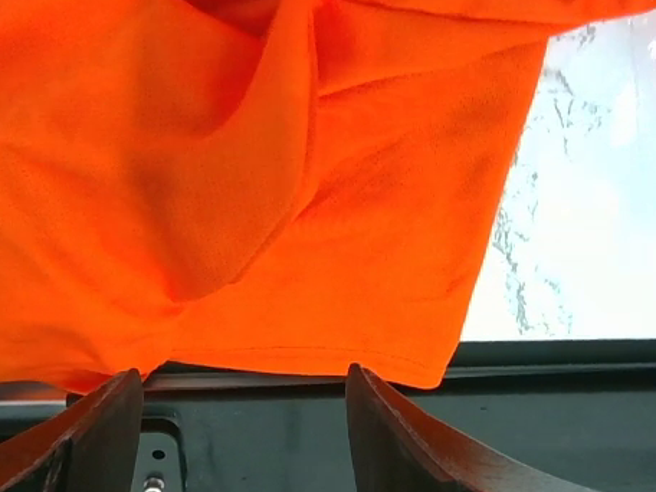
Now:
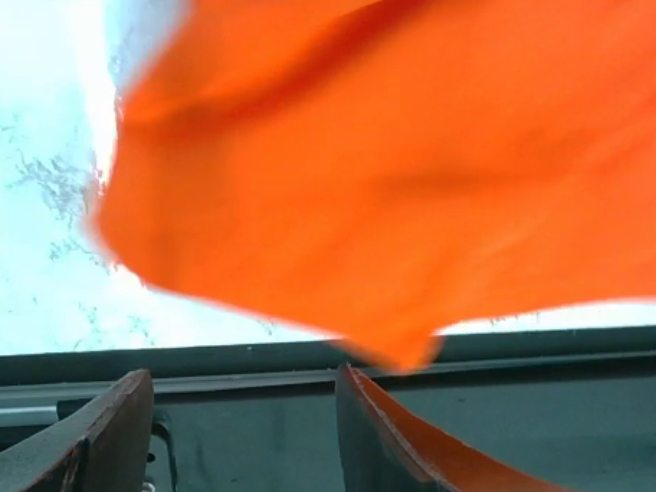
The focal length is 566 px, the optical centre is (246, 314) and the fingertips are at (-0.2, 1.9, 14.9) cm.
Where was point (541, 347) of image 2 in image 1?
[569, 355]
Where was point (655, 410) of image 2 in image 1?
out of view
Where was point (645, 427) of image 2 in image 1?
out of view
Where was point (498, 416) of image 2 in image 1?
[522, 424]
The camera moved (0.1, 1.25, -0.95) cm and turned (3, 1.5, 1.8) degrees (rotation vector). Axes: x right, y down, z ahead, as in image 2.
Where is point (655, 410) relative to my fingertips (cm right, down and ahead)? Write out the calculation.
Match in image 1: out of view, so can't triangulate
Depth by eye ≈ 29.1 cm
Right of the camera ≈ 21.4 cm
Down from the camera ≈ 5.0 cm
From the fingertips = (right, down, depth) - fingertips = (21.4, 5.0, 29.1) - (-0.2, 1.9, 14.9) = (21.6, 3.1, 14.2) cm
Would the fingertips close on that exact spot? no
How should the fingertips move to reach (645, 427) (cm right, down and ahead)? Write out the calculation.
Match in image 1: out of view, so can't triangulate
Depth by eye ≈ 29.5 cm
Right of the camera ≈ 21.1 cm
Down from the camera ≈ 6.0 cm
From the fingertips = (right, down, depth) - fingertips = (21.1, 6.0, 29.5) - (-0.2, 1.9, 14.9) = (21.3, 4.1, 14.6) cm
Would the fingertips close on that exact spot? no
